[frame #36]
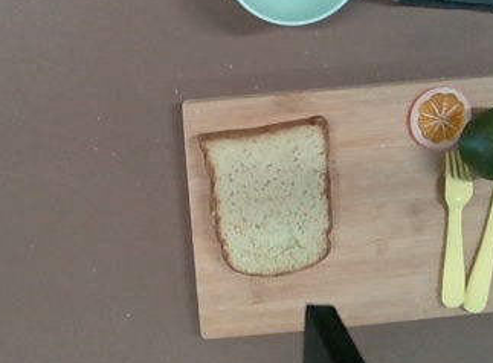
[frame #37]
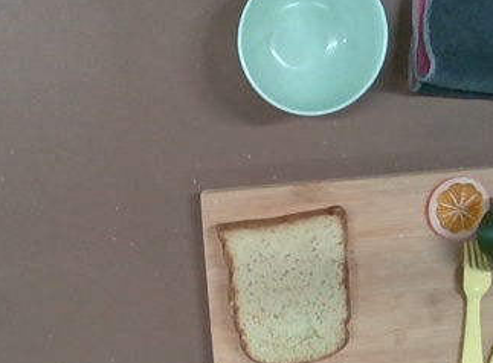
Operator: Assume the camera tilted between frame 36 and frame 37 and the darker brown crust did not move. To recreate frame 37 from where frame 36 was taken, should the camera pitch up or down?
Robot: up
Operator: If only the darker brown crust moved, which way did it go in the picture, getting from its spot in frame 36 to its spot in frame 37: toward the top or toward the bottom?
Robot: toward the bottom
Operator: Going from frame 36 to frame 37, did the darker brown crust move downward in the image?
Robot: yes
